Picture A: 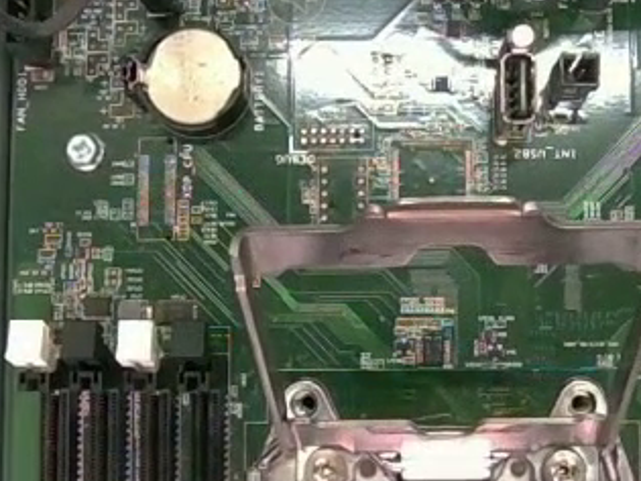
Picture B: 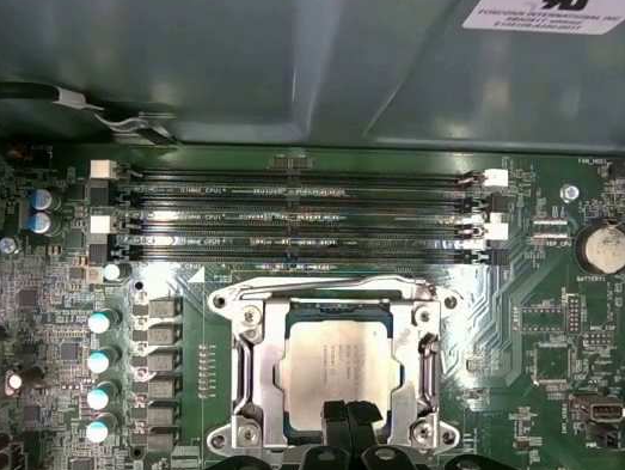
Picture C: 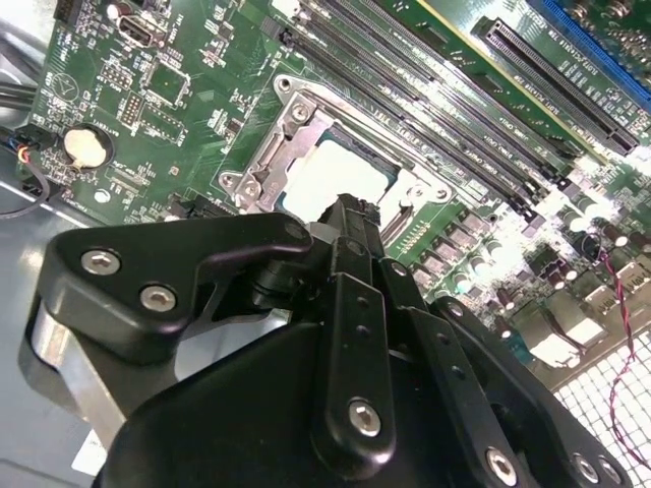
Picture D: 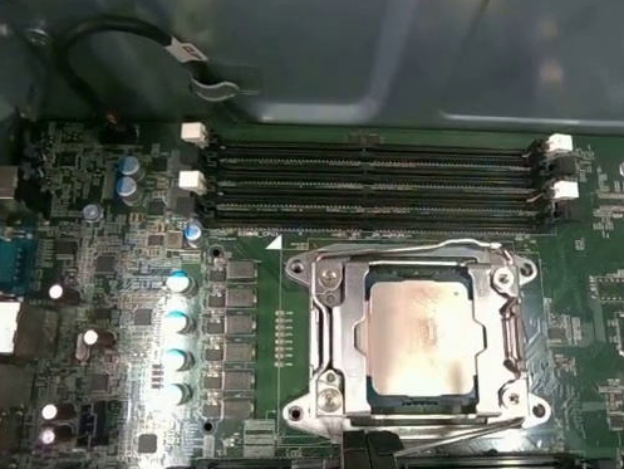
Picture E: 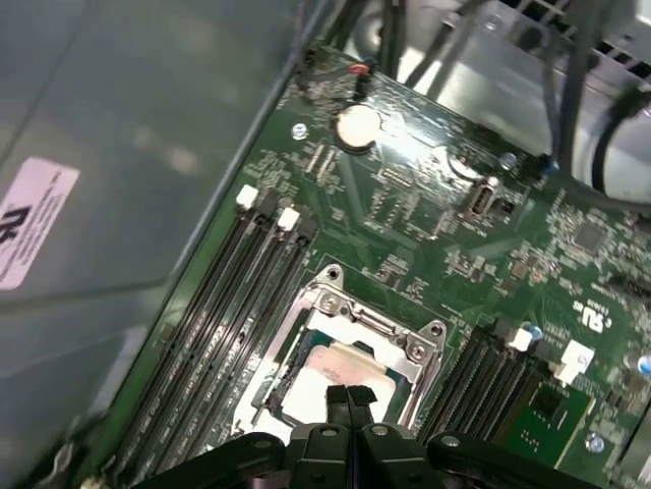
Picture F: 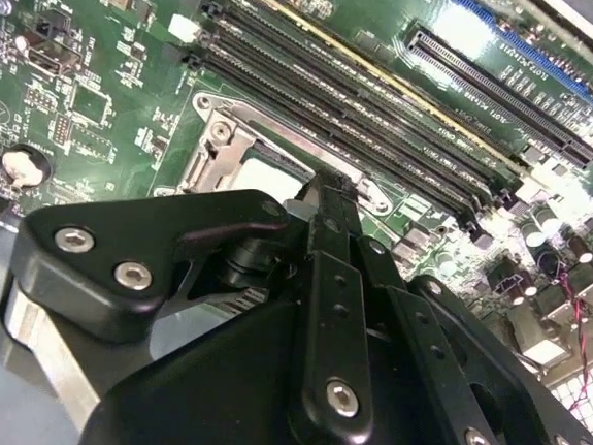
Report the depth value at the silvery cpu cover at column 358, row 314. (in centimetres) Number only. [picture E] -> 18.8
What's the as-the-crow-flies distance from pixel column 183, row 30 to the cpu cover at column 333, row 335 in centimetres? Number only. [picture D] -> 11.8
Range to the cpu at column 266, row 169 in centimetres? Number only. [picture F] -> 18.3
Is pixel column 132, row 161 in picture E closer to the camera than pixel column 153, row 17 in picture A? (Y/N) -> Y
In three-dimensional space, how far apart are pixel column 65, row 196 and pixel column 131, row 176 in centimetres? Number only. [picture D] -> 2.9
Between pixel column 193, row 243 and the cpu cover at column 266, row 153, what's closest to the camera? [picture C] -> pixel column 193, row 243
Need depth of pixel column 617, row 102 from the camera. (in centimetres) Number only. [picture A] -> 16.4
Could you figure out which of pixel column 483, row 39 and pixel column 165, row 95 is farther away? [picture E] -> pixel column 483, row 39
